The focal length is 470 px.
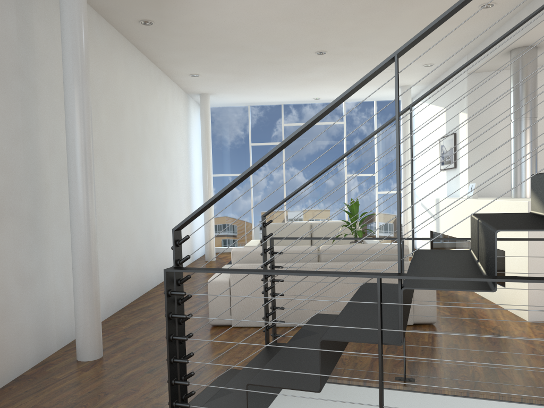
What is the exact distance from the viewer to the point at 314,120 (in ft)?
4.66

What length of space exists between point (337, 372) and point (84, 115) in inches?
79.0

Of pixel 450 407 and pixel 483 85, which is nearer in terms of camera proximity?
pixel 450 407

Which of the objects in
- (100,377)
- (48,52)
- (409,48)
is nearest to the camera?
(409,48)

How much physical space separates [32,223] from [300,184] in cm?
541

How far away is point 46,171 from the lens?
2878mm

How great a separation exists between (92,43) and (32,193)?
1472mm

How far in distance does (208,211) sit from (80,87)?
4163 mm

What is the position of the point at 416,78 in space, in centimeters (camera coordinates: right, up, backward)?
(189, 180, -616)

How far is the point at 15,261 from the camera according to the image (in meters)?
2.54

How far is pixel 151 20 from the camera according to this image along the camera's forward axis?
12.7ft

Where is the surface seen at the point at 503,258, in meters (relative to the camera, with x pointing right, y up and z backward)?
(1.81, -0.33, -3.67)

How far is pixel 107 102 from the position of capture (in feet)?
12.6

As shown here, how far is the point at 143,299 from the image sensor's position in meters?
4.38

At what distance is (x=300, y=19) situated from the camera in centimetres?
397

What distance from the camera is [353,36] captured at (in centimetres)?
444

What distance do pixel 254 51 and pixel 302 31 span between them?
0.73 metres

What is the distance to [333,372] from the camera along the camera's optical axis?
247 cm

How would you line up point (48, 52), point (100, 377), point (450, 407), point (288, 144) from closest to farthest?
point (288, 144), point (450, 407), point (100, 377), point (48, 52)

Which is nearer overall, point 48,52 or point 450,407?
point 450,407

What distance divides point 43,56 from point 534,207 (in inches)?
111

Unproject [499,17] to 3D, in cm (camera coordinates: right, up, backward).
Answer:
(195, 171, -404)

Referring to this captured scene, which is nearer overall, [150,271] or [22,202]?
[22,202]
